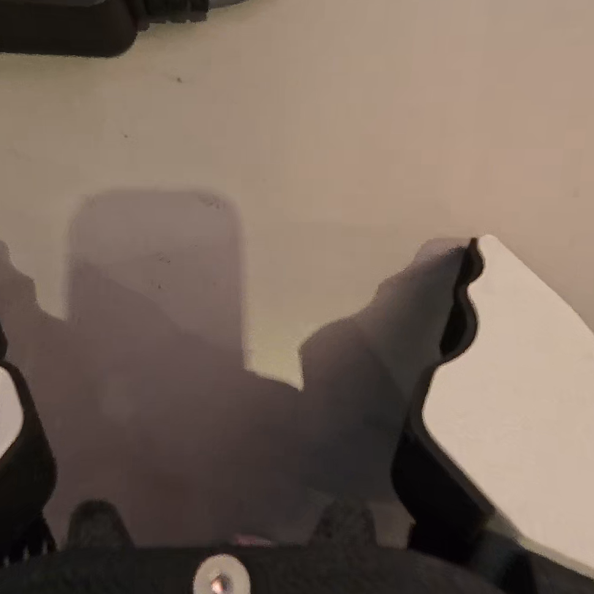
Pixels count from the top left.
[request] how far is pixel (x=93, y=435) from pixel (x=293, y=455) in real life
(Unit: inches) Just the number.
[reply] 2
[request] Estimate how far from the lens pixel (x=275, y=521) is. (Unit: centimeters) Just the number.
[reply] 13
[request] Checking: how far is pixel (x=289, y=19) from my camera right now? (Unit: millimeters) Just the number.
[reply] 146
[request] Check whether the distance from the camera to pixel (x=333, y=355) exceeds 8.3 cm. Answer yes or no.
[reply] yes
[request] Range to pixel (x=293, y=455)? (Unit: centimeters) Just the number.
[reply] 14
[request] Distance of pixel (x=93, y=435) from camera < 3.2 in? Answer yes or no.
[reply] no
